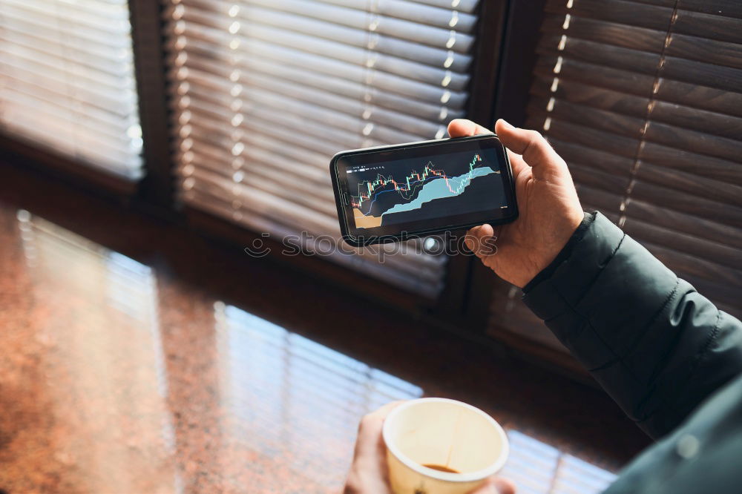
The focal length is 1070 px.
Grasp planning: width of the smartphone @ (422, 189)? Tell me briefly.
Somewhere near 3.1 in.

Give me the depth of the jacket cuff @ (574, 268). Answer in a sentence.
The jacket cuff @ (574, 268) sits about 33.5 in away.

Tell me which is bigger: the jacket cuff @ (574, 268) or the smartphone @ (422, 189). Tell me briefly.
The smartphone.

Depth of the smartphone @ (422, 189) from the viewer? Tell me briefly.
Roughly 35.8 in from the viewpoint.

